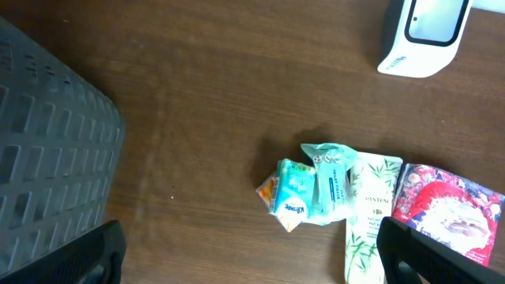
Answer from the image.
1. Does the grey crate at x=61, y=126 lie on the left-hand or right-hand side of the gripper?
Left.
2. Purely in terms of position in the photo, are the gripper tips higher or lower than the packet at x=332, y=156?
Lower.
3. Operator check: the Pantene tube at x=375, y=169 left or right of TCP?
Right.
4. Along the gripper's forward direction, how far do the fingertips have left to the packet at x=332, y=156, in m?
About 0.242m.
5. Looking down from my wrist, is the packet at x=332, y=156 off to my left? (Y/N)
N.
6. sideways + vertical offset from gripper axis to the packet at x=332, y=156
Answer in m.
Right: 0.111m, down: 0.103m.
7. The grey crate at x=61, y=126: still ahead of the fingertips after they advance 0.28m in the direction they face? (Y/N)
N.
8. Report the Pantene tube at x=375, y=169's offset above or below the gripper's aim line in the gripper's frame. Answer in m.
Down: 0.127m.
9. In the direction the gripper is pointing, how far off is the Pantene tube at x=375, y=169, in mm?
About 247mm.
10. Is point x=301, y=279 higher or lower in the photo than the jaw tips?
Lower.
